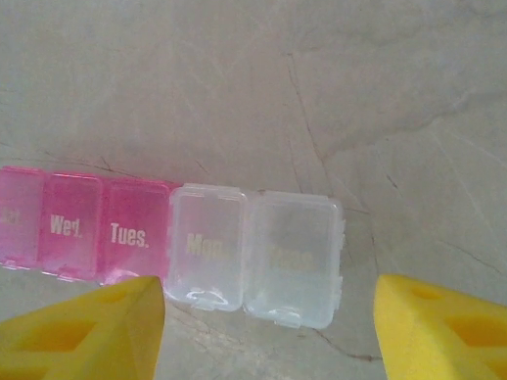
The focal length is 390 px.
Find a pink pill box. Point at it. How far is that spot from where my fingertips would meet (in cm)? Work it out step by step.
Where the fingertips would meet: pixel (266, 296), depth ≈ 9.3 cm
Pink pill box: pixel (83, 227), depth ≈ 14.4 cm
Ahead = object depth − fingertip depth = 14.4 − 9.3 = 5.1 cm
Right of the fingertips ≈ -6.8 cm
Down from the fingertips ≈ -0.6 cm
Straight-line distance = √(ahead² + right² + down²) = √(5.1² + (-6.8)² + (-0.6)²) = 8.5 cm
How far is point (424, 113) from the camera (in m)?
0.131
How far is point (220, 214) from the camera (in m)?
0.127
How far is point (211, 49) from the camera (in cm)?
15.7
